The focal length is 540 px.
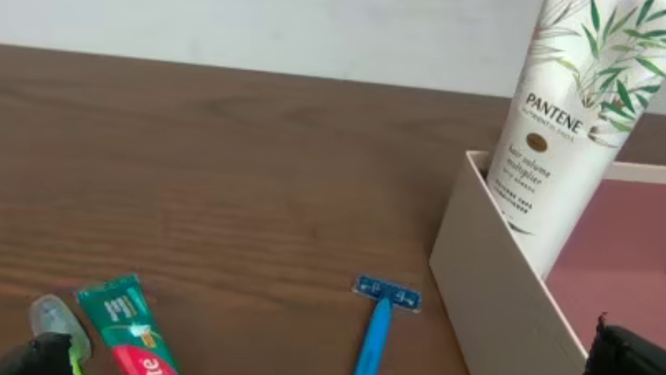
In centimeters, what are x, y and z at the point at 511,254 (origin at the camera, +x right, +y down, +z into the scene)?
(8.4, 3.2, 25.7)

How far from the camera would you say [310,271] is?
349mm

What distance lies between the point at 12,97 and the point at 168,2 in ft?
0.586

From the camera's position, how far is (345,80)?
2.006ft

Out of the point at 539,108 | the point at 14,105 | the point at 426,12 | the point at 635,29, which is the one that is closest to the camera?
the point at 635,29

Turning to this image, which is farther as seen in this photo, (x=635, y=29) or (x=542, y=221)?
(x=542, y=221)

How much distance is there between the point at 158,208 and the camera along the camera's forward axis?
1.233 ft

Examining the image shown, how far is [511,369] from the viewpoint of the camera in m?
0.252

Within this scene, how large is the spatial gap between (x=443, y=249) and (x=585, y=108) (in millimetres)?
131

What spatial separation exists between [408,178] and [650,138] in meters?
0.335

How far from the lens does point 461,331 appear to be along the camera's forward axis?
0.309 metres

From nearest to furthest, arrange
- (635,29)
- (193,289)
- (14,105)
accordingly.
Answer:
(635,29), (193,289), (14,105)

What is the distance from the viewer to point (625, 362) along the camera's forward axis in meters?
0.086

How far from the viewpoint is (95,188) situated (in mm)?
381

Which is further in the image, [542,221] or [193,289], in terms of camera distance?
[193,289]

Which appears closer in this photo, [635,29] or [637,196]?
[635,29]

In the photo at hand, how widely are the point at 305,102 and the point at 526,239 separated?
0.320m

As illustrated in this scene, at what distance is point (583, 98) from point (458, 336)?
14.9 centimetres

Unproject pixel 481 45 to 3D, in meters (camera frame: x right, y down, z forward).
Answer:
(0.167, -0.161, 0.606)

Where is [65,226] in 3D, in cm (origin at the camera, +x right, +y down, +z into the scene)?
(-17.4, 2.5, 34.6)

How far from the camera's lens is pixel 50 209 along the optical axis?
356 mm

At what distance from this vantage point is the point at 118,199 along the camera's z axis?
14.78 inches

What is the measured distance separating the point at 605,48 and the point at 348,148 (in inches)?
10.77
